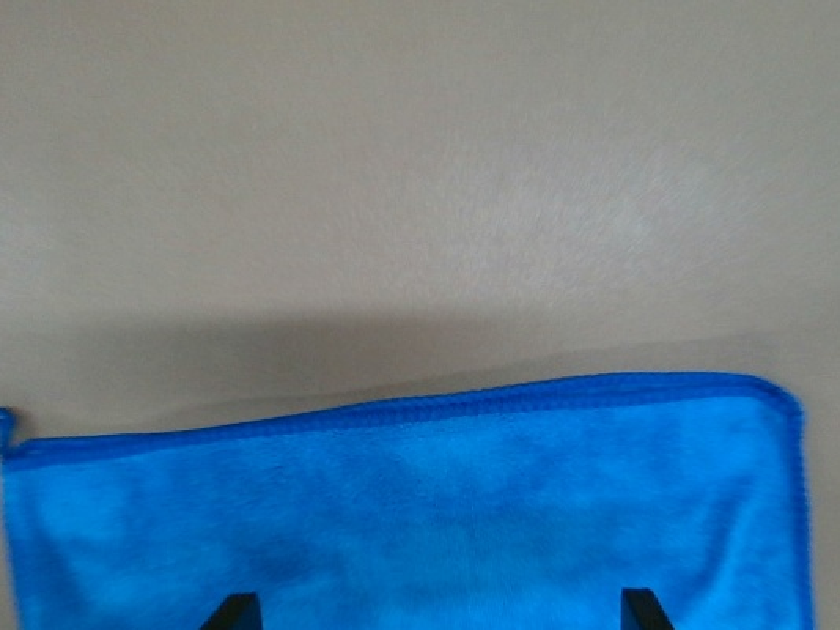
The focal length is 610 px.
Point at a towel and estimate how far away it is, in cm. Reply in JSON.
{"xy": [438, 550], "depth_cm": 21.9}
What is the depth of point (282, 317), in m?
0.214
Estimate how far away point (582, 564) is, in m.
0.221
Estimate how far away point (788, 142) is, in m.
0.206
